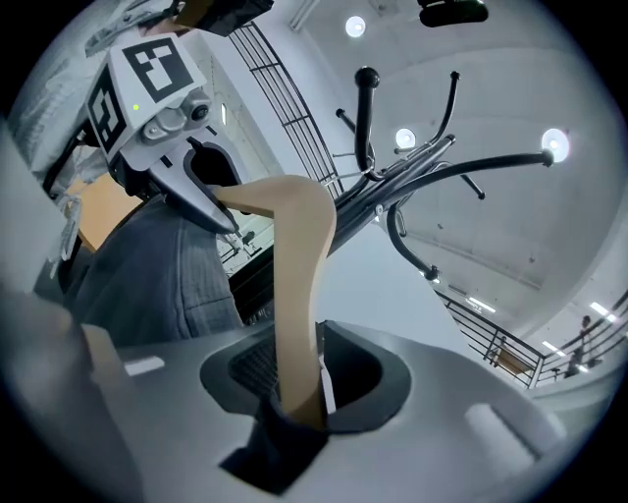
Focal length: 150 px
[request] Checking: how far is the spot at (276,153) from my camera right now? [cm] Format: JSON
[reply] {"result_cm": 289.5}
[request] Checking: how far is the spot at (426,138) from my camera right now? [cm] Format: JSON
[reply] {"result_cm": 263.9}
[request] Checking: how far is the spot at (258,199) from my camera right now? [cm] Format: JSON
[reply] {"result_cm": 10.8}
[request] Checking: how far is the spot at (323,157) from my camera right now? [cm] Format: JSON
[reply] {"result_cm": 330.8}
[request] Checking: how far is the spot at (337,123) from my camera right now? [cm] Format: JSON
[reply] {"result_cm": 310.3}
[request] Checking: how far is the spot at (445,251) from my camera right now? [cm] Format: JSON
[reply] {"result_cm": 423.1}
